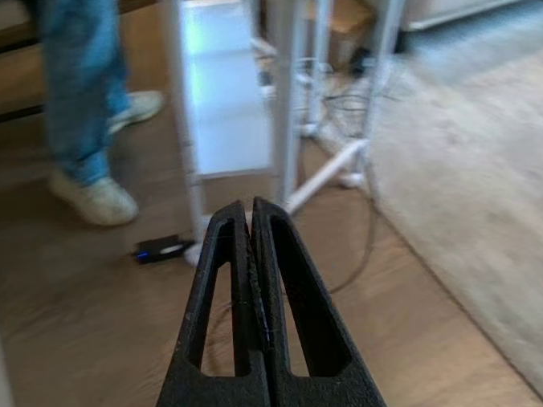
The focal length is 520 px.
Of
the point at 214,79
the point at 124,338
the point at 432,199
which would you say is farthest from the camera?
the point at 432,199

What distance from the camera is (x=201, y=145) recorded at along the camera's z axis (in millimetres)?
1140

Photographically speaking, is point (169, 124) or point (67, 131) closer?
point (67, 131)

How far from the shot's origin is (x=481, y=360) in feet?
3.833

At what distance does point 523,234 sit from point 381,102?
1.923ft

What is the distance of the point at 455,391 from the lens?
3.679ft

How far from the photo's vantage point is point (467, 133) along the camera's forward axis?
162.9 centimetres

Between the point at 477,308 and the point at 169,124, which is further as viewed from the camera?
the point at 169,124

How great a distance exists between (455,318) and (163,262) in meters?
0.701

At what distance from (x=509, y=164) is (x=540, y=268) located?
34.5cm

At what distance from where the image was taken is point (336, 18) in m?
1.767

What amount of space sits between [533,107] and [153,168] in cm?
115.8

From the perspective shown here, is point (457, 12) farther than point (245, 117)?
Yes

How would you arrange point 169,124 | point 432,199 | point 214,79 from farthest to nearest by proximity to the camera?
point 169,124 → point 432,199 → point 214,79

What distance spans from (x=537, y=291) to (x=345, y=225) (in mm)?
462

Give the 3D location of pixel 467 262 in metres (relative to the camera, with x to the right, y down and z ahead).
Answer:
(0.469, 0.148, 1.331)

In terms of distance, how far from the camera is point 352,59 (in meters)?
1.819

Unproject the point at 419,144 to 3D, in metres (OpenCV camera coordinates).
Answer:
(0.420, -0.165, 1.594)

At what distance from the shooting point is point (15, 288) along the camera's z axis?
4.014 ft

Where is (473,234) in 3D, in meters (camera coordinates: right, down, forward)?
(0.502, 0.083, 1.386)

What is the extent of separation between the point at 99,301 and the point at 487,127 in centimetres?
121.9

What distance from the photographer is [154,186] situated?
1.470 m

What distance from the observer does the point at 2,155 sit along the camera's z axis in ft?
5.007
